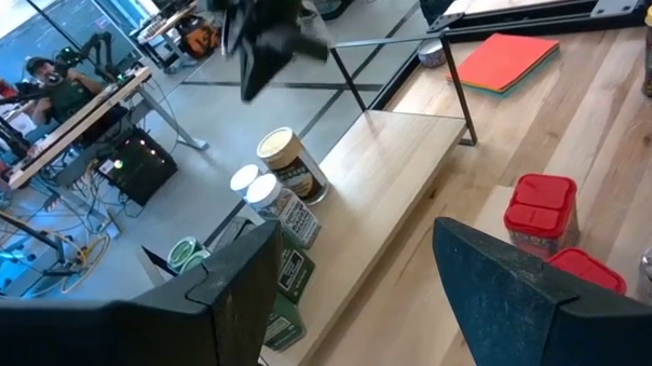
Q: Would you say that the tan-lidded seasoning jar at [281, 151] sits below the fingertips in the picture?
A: No.
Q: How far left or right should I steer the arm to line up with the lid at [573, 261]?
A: Roughly 7.3 inches to the right for the lid at [573, 261].
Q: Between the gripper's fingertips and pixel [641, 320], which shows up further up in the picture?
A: The gripper's fingertips are further up in the picture.
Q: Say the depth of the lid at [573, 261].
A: 10.6 inches from the camera.
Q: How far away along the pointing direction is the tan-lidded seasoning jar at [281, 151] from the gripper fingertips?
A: Roughly 13.7 inches ahead of the tips.
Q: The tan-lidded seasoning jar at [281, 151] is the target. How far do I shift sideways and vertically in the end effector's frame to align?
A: The in-plane displacement from the gripper axis to the tan-lidded seasoning jar at [281, 151] amounts to 2.5 inches to the left and 2.9 inches down.
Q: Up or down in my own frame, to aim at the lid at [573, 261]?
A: Camera frame says down.
